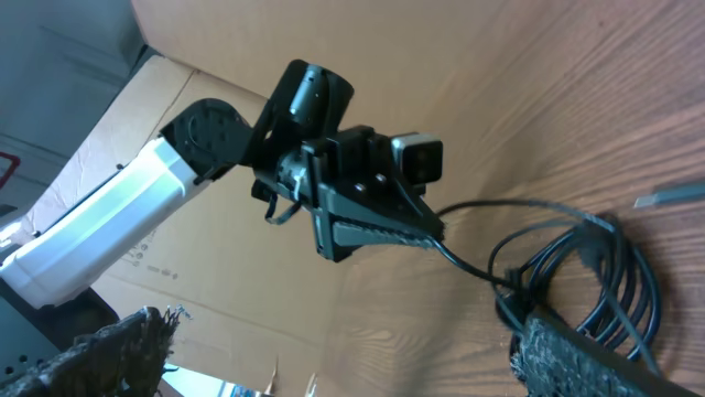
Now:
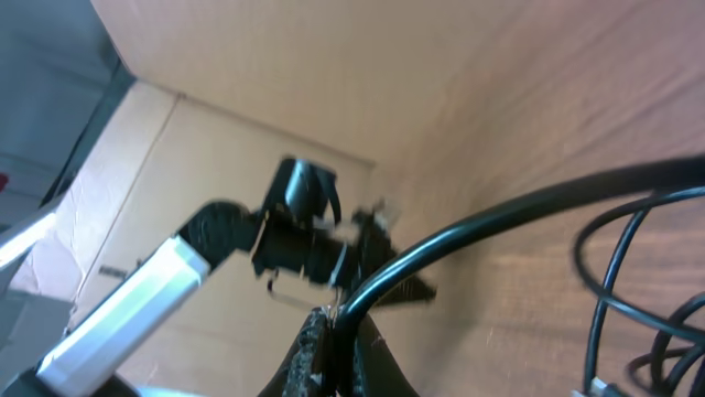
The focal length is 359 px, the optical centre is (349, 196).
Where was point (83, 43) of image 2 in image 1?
[105, 37]
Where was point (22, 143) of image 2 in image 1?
[37, 130]
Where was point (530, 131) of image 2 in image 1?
[543, 68]
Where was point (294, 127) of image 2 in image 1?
hidden
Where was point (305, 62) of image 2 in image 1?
[319, 32]
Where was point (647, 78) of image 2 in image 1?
out of view
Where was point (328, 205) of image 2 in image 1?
moved
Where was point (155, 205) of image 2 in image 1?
hidden
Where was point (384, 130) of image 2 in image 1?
[394, 112]
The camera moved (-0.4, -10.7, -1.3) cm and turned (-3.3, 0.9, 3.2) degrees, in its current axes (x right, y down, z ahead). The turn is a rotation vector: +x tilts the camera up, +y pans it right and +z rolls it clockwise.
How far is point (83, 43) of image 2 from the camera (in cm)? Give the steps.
Match in image 1: (105, 37)
Lens distortion: small
With the camera's turn undone = (105, 37) rotated by (3.3, -0.9, -3.2) degrees = (80, 24)
Parallax in y = 24 − 43 = -19 px
Pixels from centre = 24 − 196 = -172 px
Depth = (focal length × move down − pixels from centre × move ahead) ÷ parallax = (359 × (-10.7) − (-172) × (-1.3)) ÷ (-19) = (-3841.3 − 223.6) ÷ (-19) = -4064.9 ÷ (-19) = 213.9 cm
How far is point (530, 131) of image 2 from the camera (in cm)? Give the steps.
Match in image 1: (543, 68)
Lens distortion: small
With the camera's turn undone = (543, 68) rotated by (3.3, -0.9, -3.2) degrees = (532, 35)
Parallax in y = 35 − 131 = -96 px
Pixels from centre = 35 − 196 = -161 px
Depth = (focal length × move down − pixels from centre × move ahead) ÷ parallax = (359 × (-10.7) − (-161) × (-1.3)) ÷ (-96) = (-3841.3 − 209.3) ÷ (-96) = -4050.6 ÷ (-96) = 42.2 cm
